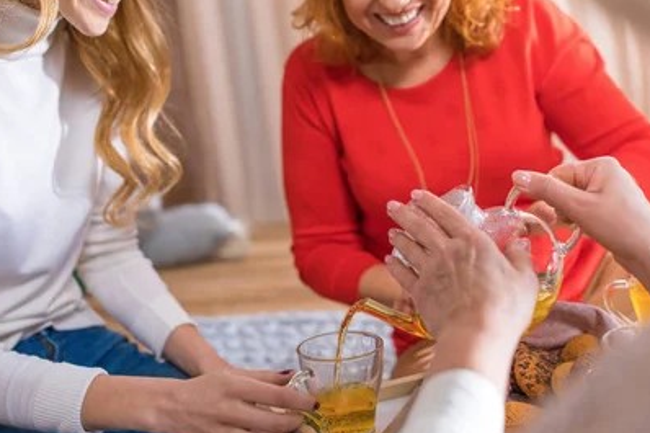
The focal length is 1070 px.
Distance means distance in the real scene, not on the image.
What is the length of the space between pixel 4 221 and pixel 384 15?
2.27ft

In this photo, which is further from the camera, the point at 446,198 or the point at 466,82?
the point at 466,82

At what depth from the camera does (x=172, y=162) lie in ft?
5.49

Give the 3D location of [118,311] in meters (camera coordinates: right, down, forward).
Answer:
(-0.33, 0.15, 1.70)

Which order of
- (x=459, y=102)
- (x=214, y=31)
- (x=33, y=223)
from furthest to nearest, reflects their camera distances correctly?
(x=214, y=31), (x=459, y=102), (x=33, y=223)

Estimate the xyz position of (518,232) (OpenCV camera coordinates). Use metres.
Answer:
(0.21, 0.02, 1.15)

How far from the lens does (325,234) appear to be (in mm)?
1900

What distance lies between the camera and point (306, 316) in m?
2.75

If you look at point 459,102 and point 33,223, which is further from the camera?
point 459,102

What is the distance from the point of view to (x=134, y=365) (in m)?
1.63

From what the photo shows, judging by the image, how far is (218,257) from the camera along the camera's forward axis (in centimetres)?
344

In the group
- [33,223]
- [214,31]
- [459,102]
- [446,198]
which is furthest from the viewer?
[214,31]

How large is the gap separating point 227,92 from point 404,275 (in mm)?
2788

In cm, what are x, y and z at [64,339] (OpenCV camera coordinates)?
(-40, 19, 163)

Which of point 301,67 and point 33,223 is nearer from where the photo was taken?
point 33,223

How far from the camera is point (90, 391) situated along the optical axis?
51.1 inches

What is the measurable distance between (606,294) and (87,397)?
26.1 inches

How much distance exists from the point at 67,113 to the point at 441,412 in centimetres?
102

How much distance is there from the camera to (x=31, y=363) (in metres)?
1.35

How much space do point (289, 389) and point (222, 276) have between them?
2.15m

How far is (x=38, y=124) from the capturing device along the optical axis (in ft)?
5.16

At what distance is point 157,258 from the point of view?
10.9 ft

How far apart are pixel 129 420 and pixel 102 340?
42 centimetres
